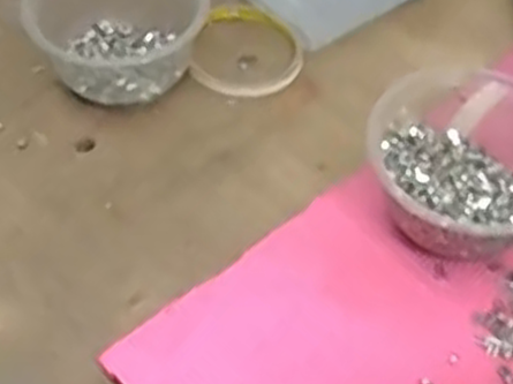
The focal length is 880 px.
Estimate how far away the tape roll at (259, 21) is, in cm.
61.5
